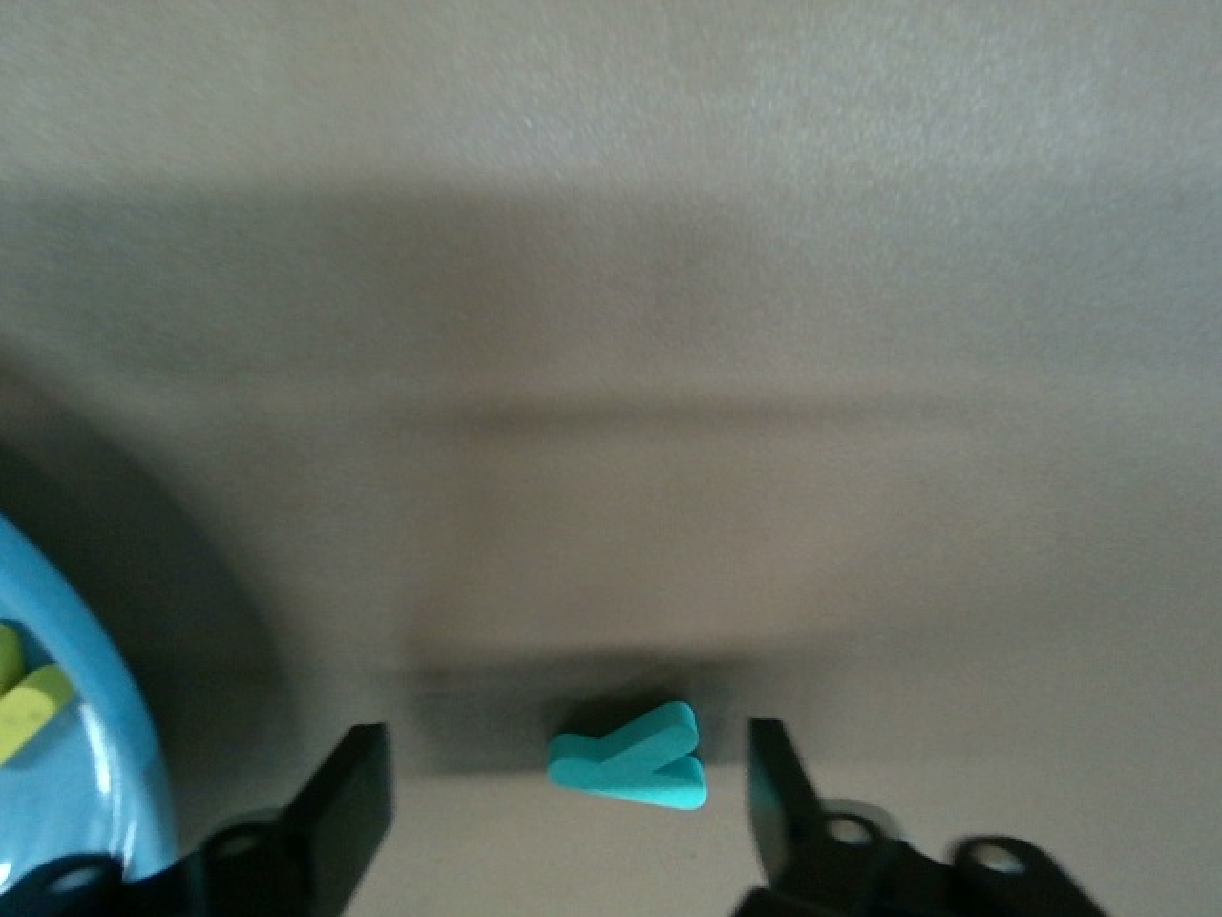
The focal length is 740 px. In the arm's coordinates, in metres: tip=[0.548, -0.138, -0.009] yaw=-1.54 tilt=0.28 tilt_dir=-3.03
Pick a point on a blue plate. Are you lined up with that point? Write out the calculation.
Blue plate: pixel (86, 788)
Where the gripper would land: (570, 746)
Offset right in the picture: about -0.101 m
Offset up in the picture: about 0.000 m
Picture right, in the arm's axes = (cos(yaw), sin(yaw)) = (cos(-1.54), sin(-1.54)) = (0.031, -1.000)
Picture up, in the arm's axes = (-sin(yaw), cos(yaw)) = (1.000, 0.031)
Move = offset right * picture right + offset up * picture up = -0.101 * (0.031, -1.000) + 0.000 * (1.000, 0.031) = (-0.003, 0.101) m
Target = tip + move = (0.548, -0.138) + (-0.003, 0.101) = (0.545, -0.037) m
Distance to move = sqrt((-0.003)^2 + 0.101^2) = 0.101 m
Lined up (within 0.02 m)? 0.101 >= 0.02, so no
